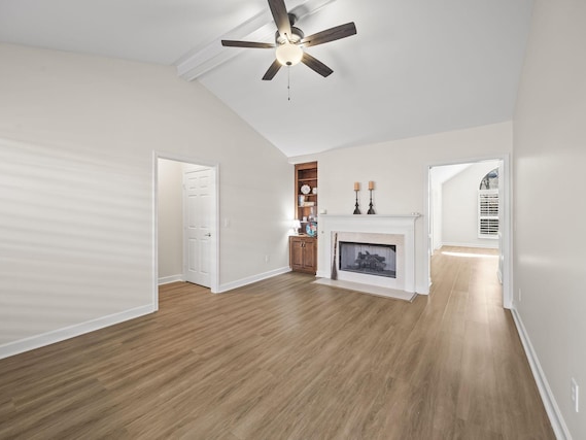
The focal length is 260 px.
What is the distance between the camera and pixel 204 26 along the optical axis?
2.62 metres

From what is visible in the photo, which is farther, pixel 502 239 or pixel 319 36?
pixel 502 239

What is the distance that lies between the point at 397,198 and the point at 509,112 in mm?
1791

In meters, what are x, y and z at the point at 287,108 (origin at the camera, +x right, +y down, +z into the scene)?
(-0.09, -1.76, 4.11)

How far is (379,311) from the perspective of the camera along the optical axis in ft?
11.5

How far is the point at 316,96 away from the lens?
3.71 m

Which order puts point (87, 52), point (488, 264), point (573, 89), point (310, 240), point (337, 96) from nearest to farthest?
point (573, 89) < point (87, 52) < point (337, 96) < point (310, 240) < point (488, 264)

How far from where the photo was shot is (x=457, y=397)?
1.88m

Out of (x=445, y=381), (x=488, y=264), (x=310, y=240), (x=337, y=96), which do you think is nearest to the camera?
(x=445, y=381)

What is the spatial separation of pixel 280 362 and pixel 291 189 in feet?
13.4

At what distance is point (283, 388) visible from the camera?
6.40 ft

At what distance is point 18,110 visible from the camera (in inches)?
93.7

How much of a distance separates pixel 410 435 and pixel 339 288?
301cm

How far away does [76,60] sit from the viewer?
108 inches

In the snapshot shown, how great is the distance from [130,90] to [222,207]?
1.99m

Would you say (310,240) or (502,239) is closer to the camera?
(502,239)

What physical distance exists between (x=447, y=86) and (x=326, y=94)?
147 cm

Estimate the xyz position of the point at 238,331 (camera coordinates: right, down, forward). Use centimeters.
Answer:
(-61, 124, 289)

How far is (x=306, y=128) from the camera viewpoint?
4549 millimetres

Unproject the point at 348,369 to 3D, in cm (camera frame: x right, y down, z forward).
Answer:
(47, 126, 221)

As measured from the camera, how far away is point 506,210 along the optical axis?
3.60 meters

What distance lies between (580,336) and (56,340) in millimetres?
4132
